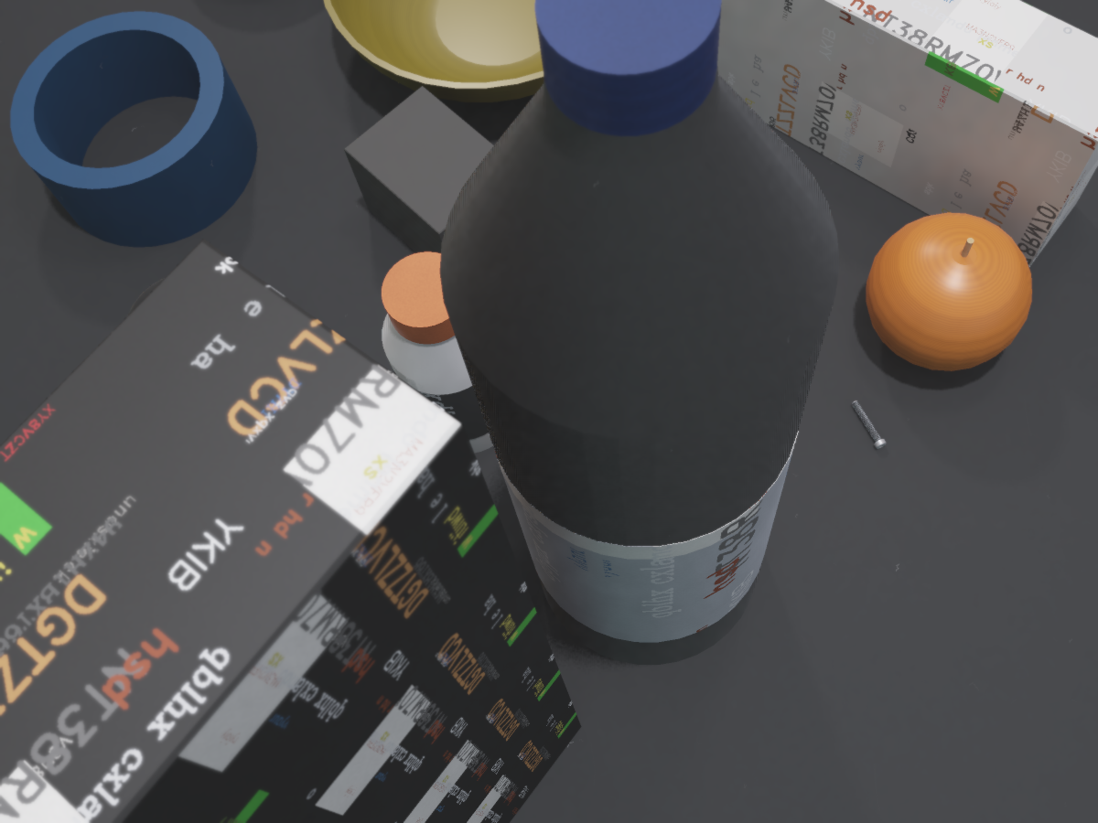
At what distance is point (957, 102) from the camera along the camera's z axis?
1.507 ft

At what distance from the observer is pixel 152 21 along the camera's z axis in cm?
54.7

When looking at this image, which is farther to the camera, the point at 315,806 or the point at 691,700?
the point at 691,700

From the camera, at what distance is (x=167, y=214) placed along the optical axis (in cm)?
53.7

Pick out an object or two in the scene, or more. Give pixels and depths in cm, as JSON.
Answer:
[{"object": "bolt", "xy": [868, 425], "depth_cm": 48.6}]

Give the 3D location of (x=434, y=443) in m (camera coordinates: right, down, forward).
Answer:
(-0.017, 0.005, 0.179)

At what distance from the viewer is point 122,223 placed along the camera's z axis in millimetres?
537

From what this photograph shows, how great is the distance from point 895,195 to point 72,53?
0.379 meters

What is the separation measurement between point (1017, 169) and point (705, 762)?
259mm

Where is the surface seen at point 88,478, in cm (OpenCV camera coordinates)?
(-7.0, 1.0, 18.1)

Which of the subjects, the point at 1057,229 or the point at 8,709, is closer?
the point at 8,709

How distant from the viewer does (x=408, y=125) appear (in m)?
0.511

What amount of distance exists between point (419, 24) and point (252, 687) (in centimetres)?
47.7

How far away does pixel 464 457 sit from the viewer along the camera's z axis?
18.9 cm

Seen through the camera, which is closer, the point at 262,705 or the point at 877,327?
the point at 262,705

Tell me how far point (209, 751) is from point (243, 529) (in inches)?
1.27

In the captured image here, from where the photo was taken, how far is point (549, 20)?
191 millimetres

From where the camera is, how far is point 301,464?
0.179m
